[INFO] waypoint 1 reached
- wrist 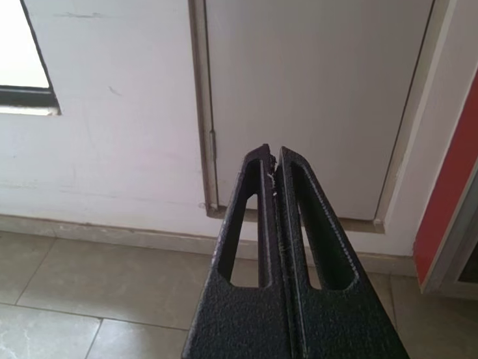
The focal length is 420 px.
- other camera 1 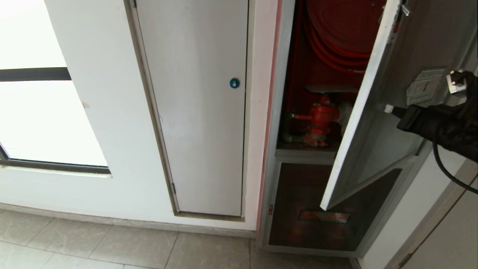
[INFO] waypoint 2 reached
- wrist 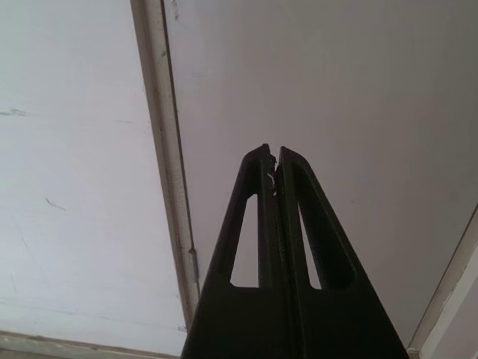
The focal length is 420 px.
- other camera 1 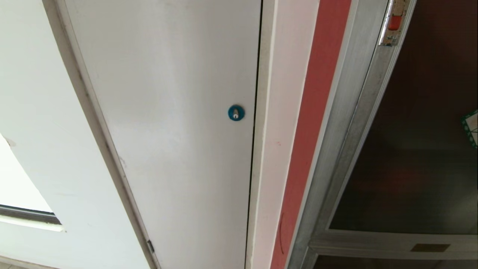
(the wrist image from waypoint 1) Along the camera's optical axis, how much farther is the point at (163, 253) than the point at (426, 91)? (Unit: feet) 1.6 feet.
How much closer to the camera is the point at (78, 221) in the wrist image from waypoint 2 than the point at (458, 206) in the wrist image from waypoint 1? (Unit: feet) 0.5 feet.
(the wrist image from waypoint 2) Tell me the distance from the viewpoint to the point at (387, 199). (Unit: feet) 2.4 feet.
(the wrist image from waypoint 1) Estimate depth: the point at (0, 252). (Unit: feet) 5.0 feet.
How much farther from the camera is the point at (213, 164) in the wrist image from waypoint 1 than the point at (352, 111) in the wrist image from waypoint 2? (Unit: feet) 2.2 feet.
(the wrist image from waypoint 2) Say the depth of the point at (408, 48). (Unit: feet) 1.8 feet.
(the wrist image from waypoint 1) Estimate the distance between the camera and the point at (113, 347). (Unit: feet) 4.1 feet.
